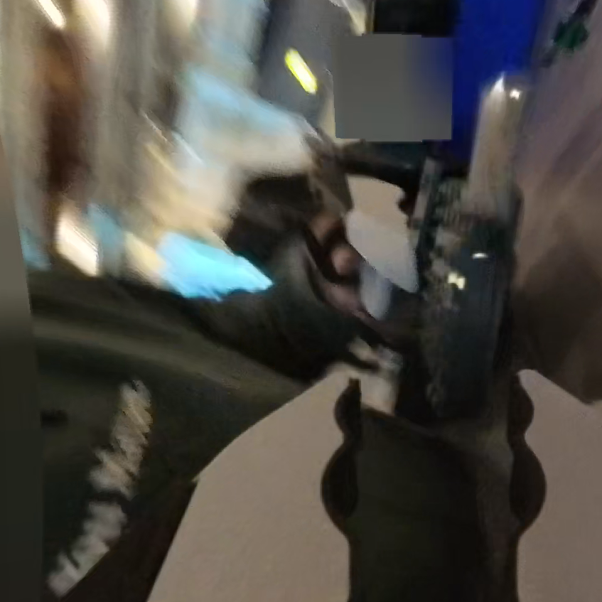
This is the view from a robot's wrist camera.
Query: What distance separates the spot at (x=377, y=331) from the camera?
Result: It's about 361 mm away.
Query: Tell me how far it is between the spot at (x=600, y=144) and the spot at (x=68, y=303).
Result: Looks like 339 mm.
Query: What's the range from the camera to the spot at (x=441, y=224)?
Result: About 214 mm from the camera.
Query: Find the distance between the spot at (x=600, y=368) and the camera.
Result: It's about 216 mm away.
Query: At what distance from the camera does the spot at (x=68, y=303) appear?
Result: Looks like 423 mm.
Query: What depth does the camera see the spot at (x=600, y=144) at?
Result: Its depth is about 295 mm.
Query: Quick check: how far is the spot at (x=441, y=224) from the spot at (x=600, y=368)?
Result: I get 89 mm.
